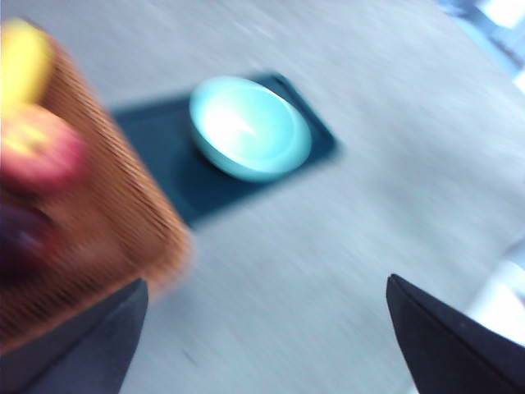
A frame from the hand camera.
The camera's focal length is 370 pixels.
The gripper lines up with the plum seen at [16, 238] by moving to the left.
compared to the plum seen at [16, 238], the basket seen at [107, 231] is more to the right in this shot.
